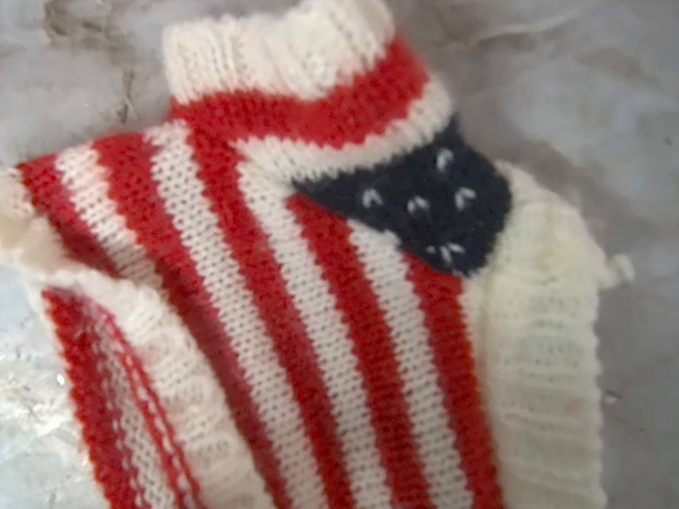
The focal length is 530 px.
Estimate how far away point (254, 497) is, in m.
0.108
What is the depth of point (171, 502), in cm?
10.8
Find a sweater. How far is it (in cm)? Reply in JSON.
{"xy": [314, 304], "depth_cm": 10.7}
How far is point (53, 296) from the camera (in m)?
0.113
